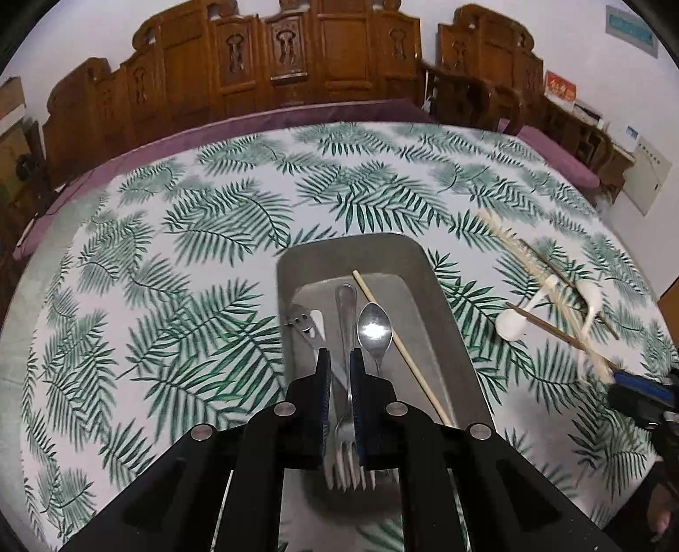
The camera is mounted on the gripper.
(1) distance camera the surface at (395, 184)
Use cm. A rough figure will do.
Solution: About 38 cm
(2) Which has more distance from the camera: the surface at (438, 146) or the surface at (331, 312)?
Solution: The surface at (438, 146)
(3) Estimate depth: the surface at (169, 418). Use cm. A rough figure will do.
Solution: About 18 cm
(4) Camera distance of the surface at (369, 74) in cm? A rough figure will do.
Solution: About 94 cm
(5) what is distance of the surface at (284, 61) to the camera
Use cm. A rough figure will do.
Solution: About 87 cm
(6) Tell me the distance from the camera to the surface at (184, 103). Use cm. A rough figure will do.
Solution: About 88 cm
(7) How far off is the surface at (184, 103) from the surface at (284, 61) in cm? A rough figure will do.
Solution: About 48 cm
